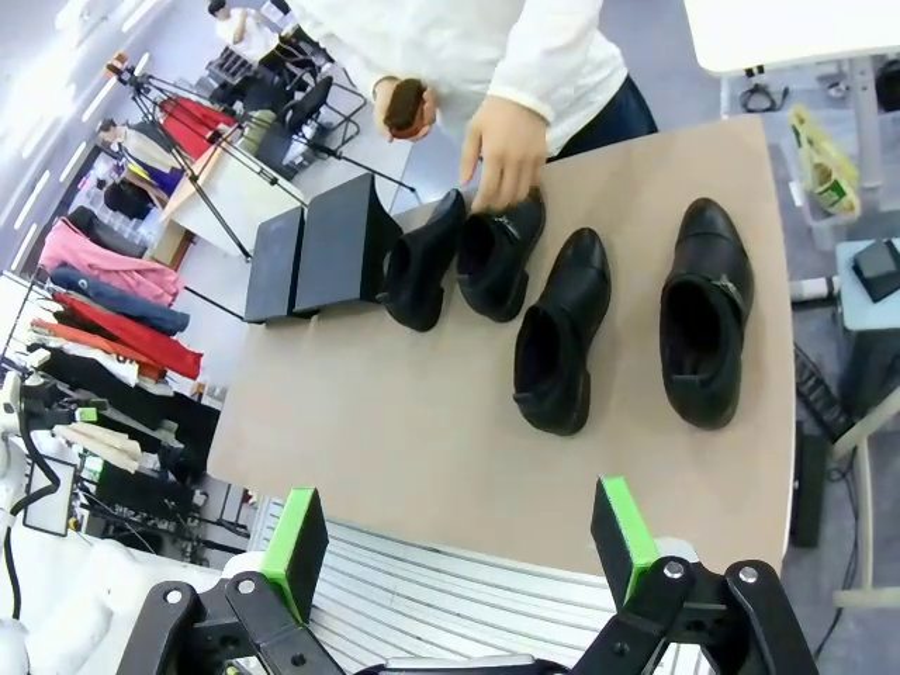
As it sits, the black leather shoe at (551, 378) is 9.7 centimetres tall.
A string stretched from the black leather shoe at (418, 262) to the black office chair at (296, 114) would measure 369.7 centimetres.
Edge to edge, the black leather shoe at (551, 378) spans 8.2 centimetres.
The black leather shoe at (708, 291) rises 10.3 centimetres from the table.
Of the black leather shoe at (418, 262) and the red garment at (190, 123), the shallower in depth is the black leather shoe.
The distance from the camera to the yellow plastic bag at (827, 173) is 105.2 centimetres.
